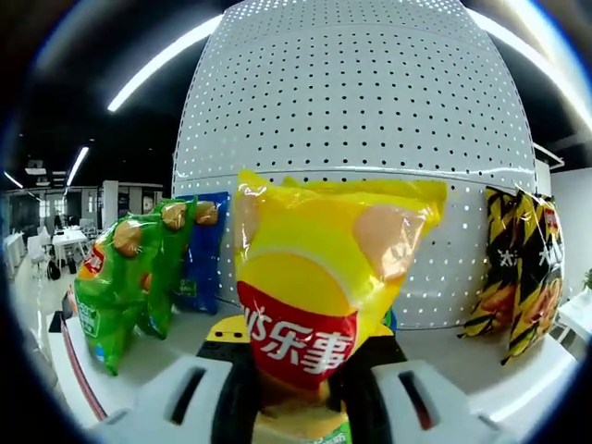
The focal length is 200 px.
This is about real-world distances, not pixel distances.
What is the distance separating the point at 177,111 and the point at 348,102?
3018 millimetres

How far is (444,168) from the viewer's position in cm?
20.0

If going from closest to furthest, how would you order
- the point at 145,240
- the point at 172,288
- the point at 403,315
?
the point at 145,240
the point at 172,288
the point at 403,315

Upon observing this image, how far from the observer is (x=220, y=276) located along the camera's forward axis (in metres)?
0.296

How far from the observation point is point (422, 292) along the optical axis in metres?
0.220

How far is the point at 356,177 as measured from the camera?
0.235 m

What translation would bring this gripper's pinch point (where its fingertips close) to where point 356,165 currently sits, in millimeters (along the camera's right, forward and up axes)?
(55, 106, 128)

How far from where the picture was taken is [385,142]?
222mm

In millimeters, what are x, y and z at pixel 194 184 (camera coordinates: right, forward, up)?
(-200, 310, 69)

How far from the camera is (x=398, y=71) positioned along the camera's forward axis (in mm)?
201

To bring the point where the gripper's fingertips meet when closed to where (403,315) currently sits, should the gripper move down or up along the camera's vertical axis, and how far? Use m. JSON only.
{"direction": "down", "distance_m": 0.078}

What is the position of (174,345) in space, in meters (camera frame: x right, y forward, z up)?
(-0.151, 0.154, -0.143)

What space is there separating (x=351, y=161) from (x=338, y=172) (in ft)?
0.073

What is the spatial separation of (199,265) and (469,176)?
40.2cm

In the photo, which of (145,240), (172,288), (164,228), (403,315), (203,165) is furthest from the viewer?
(203,165)

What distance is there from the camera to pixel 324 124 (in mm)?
242

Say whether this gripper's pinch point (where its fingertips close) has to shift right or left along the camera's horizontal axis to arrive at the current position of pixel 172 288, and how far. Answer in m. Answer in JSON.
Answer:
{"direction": "left", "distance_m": 0.186}

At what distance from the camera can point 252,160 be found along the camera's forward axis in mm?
275

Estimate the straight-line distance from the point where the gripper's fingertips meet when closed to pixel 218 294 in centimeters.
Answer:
24.4

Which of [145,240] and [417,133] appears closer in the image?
[145,240]

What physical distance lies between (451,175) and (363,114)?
0.145 m

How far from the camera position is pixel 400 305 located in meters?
0.230

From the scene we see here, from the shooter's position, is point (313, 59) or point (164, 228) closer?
point (164, 228)

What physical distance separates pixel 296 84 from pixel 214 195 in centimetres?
21.9

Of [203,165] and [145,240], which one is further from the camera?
[203,165]

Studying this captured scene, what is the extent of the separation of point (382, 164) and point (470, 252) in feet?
0.584

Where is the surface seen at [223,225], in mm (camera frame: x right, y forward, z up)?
(-125, 282, -4)
